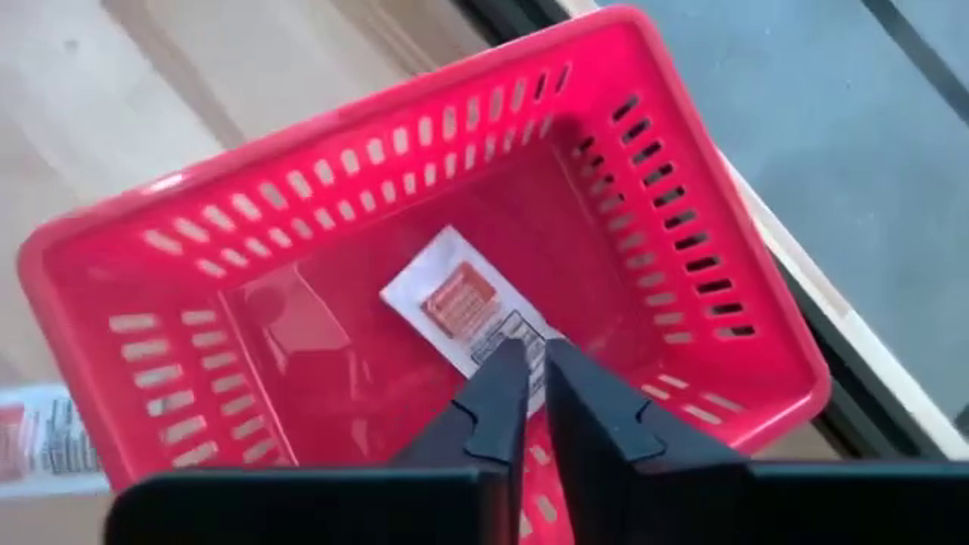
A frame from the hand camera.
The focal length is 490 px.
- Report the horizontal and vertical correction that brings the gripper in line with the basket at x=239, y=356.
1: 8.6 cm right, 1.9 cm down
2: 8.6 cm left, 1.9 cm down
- 2
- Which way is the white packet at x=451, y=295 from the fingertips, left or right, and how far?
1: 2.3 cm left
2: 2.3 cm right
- 1
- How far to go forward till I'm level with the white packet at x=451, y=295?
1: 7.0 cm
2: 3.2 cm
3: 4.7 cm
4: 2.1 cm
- 3
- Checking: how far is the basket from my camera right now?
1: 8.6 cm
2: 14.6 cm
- 2
